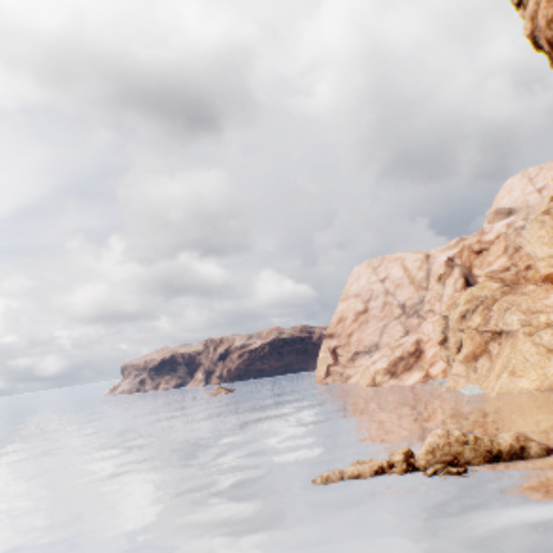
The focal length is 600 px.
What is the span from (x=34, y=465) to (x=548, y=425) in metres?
58.9

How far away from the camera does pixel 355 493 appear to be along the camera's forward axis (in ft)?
128

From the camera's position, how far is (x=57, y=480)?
6012cm

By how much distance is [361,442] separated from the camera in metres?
56.8

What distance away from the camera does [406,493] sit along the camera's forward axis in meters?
37.3

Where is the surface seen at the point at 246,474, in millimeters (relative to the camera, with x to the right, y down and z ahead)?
(-2560, 17061, 49871)

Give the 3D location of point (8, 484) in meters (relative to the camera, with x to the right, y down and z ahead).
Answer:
(-28.50, 22.37, 62.19)

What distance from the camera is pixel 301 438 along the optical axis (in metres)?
64.2

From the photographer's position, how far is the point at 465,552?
2658cm

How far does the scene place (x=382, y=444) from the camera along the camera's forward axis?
5430cm

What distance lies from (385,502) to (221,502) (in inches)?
479

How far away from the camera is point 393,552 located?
27.8m

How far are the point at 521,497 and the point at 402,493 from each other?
730 centimetres

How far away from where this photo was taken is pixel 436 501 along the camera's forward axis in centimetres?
3474

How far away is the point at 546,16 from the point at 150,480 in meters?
45.7

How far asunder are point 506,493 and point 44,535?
99.2 feet

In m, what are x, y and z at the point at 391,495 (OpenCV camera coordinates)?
(7.33, 14.11, 37.33)
